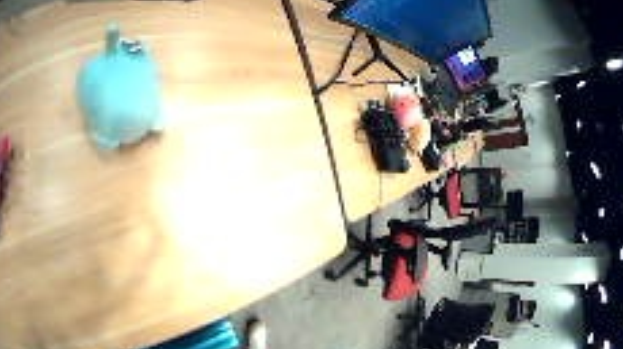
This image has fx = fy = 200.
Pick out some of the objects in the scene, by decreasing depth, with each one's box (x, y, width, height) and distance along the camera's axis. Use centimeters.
- red office chair: [412, 170, 51, 49], 163.9 cm
- red office chair: [382, 225, 46, 75], 87.0 cm
- black electronic device: [420, 141, 22, 29], 73.7 cm
- pink plush toy: [387, 84, 36, 46], 59.5 cm
- black electronic device: [360, 100, 49, 73], 54.3 cm

